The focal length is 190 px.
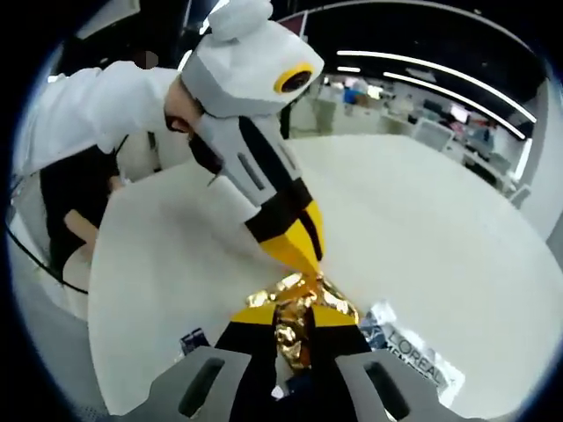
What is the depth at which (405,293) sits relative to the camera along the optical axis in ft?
0.433

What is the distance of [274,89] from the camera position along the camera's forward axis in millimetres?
87

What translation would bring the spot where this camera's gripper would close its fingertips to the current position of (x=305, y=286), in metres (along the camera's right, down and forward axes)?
(-0.001, -0.004, 0.009)

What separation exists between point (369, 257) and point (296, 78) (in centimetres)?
15.8

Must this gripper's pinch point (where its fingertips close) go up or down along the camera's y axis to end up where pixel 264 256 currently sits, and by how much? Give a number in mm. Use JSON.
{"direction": "up", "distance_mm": 23}

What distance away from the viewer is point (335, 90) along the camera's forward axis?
2.581 meters

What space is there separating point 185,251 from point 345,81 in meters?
4.768

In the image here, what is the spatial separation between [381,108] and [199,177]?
117.73 inches

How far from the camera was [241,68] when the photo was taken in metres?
0.065

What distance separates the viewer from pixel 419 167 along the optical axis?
39.6 cm

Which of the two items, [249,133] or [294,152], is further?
[294,152]

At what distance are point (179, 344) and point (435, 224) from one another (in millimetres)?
316

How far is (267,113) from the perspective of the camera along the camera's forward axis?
125mm

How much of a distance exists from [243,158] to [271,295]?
9.7 cm

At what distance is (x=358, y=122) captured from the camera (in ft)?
7.492

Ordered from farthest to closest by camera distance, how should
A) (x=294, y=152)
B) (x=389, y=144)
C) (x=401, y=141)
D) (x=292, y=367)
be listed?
(x=401, y=141) > (x=389, y=144) > (x=294, y=152) > (x=292, y=367)

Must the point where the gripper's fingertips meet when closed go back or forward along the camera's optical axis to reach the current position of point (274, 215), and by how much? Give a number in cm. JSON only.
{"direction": "back", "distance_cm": 2.0}

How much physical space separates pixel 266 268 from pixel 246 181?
0.261 ft

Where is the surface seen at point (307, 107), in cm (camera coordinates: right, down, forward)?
(28.3, -216.8, 314.4)

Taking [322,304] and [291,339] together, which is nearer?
[291,339]

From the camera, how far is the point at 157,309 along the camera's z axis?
0.105 m

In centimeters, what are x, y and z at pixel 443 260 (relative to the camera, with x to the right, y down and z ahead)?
(17.4, 4.8, 15.9)

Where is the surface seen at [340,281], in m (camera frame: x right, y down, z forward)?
(0.039, 0.051, 0.142)

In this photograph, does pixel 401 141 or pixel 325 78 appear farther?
pixel 325 78

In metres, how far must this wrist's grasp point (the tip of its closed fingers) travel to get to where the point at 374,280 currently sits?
0.061

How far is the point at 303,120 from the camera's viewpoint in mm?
3308

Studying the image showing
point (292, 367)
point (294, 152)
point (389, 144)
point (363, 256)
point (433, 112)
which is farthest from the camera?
point (433, 112)
